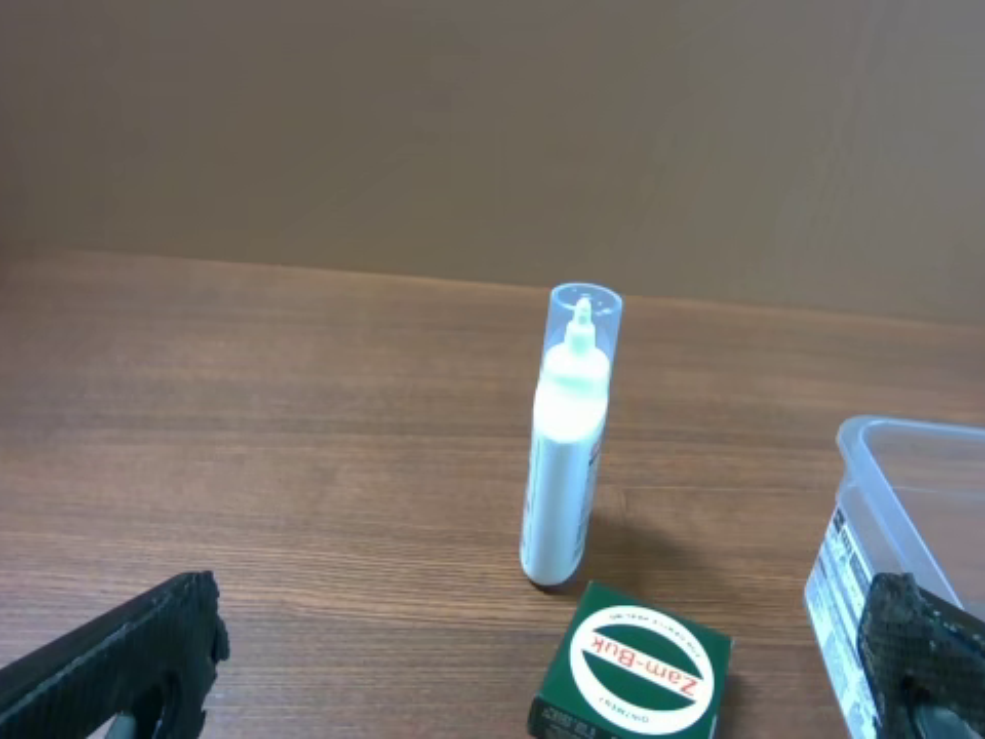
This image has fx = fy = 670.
How far does the small green Zam-Buk box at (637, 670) sit from the gripper fingertips, in mm? Just the number.
184
Do we move right or left to line up with the container at (975, 506)?
right
Does the small spray bottle lie on the left-hand or right-hand side of the gripper?
right
Tool tip moves 100 millimeters along its heading. Still short of the container at (975, 506) afterwards? Answer yes or no.
Yes.
